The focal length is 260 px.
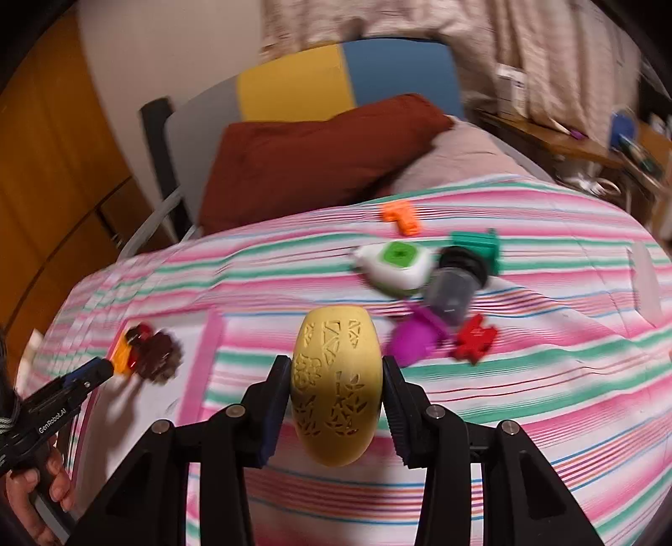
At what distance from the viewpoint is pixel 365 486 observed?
14.4 cm

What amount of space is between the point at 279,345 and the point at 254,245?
0.182 meters

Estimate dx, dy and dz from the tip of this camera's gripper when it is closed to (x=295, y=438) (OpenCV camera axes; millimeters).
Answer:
(-32, 77, 49)

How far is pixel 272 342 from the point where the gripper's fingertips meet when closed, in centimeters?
13.2

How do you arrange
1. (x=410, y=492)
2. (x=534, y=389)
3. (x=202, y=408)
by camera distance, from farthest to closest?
(x=202, y=408) → (x=534, y=389) → (x=410, y=492)

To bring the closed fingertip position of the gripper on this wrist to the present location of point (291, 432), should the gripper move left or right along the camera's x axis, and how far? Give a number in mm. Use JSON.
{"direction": "left", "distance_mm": 35}

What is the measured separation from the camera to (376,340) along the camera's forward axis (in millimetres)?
109

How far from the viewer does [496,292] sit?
0.747 ft

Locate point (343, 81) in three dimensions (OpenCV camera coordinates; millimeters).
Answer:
(28, -677, 617)

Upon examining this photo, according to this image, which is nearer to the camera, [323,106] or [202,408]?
[202,408]

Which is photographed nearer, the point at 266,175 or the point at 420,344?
the point at 420,344

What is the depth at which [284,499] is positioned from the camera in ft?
0.469

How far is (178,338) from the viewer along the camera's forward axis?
0.271 meters

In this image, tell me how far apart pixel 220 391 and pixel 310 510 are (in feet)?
0.450

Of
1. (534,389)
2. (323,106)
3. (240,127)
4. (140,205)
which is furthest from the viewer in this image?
(140,205)

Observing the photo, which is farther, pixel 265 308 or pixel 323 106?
pixel 323 106

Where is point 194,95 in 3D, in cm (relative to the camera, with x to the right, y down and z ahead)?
(-62.6, -88.2, 76.8)

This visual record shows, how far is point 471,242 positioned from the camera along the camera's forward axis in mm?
244

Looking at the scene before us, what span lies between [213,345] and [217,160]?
0.434 meters

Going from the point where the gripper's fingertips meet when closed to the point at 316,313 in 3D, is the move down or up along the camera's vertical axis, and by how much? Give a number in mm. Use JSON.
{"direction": "up", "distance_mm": 27}

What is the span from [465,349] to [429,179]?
383 mm

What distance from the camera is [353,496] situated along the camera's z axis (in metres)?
0.140

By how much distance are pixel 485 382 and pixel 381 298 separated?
0.131m

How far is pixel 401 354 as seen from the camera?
0.633 ft

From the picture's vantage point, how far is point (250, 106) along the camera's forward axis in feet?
2.231

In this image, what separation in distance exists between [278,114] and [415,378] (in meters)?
0.872

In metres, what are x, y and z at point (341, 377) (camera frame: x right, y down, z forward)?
(0.003, 0.033, 0.098)
